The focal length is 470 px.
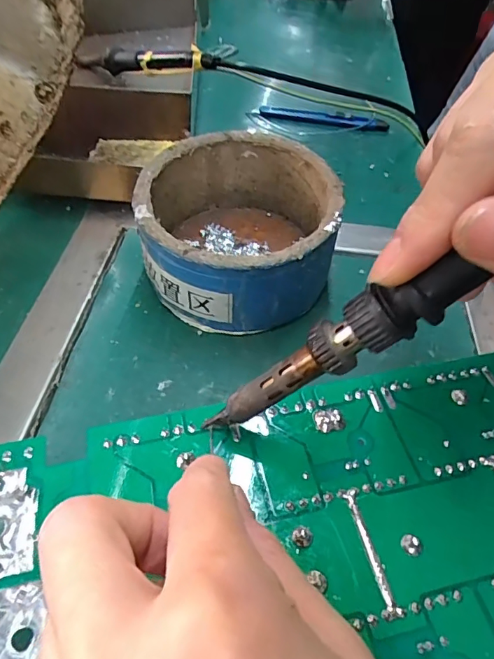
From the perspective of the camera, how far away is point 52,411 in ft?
0.824

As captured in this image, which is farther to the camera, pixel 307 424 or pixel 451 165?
pixel 307 424

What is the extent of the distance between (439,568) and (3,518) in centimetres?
15.3

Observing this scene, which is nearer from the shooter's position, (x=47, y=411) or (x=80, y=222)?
(x=47, y=411)

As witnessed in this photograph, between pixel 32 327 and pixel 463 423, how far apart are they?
0.768ft

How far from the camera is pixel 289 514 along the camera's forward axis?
0.568 feet

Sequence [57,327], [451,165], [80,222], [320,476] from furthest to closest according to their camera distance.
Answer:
[80,222], [57,327], [320,476], [451,165]

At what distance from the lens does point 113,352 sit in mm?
281

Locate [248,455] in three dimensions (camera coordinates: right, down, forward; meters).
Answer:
(0.001, 0.050, 0.189)

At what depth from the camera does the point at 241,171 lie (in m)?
0.334

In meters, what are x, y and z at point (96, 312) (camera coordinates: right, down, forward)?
(-0.095, -0.011, 0.298)

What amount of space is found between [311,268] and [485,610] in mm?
175

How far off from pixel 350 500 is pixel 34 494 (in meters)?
0.116

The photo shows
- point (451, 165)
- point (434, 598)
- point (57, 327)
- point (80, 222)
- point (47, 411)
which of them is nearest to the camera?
point (451, 165)

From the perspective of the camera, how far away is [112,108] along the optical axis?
347 mm

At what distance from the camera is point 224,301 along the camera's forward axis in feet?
0.882

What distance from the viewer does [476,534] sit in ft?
0.561

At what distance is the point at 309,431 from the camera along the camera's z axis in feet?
0.641

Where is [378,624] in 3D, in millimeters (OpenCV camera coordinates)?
(42, 94, 151)

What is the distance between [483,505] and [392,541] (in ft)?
0.130

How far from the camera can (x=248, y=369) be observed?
0.279m

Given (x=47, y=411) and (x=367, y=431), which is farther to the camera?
(x=47, y=411)
